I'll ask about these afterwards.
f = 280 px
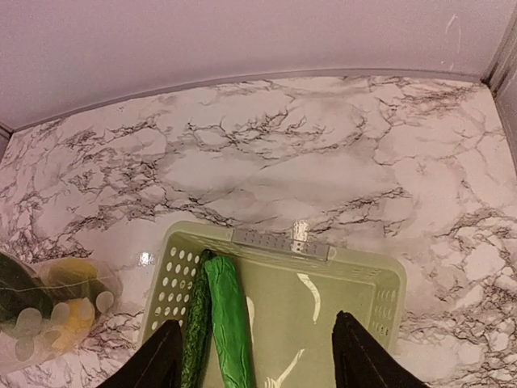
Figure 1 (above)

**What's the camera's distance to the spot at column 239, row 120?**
378mm.

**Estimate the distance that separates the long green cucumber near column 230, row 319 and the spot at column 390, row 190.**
221mm.

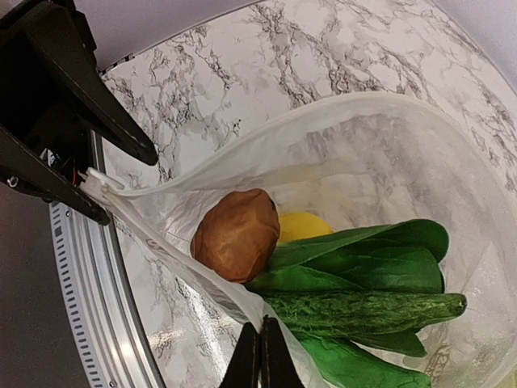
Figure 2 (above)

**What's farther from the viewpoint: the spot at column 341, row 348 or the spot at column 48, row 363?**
The spot at column 48, row 363.

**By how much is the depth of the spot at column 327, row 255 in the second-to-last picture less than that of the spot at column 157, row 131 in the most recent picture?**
196mm.

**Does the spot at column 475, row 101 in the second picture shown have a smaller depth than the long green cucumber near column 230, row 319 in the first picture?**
No.

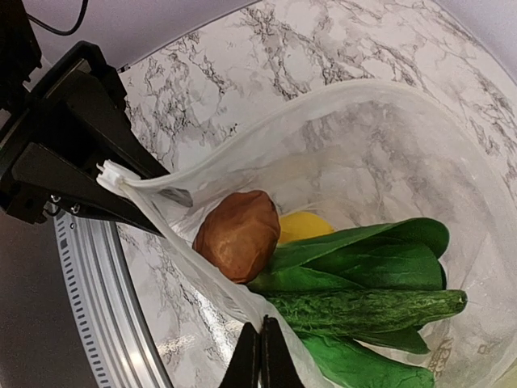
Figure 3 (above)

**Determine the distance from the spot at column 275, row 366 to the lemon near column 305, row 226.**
233mm.

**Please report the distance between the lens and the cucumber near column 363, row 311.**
128mm.

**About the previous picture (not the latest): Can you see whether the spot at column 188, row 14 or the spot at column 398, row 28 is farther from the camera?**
The spot at column 188, row 14.

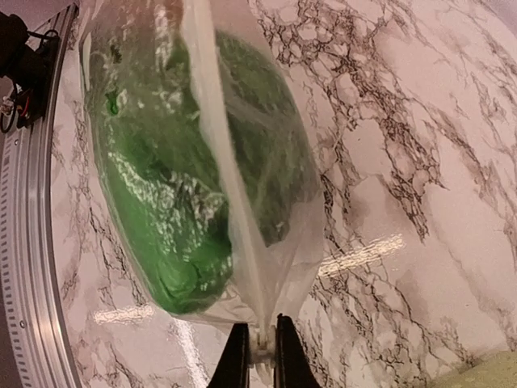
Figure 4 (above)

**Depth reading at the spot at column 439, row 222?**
211mm.

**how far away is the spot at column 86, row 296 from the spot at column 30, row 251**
118mm.

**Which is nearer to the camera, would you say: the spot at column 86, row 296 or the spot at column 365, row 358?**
The spot at column 365, row 358.

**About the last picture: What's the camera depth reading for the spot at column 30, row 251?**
277mm.

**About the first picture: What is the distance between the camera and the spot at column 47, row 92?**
476mm.

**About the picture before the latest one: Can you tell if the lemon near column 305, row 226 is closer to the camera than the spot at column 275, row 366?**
No.

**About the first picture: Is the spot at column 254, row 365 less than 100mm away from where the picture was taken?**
No.

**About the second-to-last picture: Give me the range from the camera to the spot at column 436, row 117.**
325mm.

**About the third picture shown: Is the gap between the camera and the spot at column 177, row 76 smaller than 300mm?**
No.

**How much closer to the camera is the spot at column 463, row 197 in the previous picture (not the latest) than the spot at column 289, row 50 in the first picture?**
77mm.

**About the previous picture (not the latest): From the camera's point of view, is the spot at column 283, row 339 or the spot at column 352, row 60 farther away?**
The spot at column 352, row 60.

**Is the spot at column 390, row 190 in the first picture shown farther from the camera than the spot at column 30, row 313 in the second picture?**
No.

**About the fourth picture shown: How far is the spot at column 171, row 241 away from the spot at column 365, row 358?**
206mm.

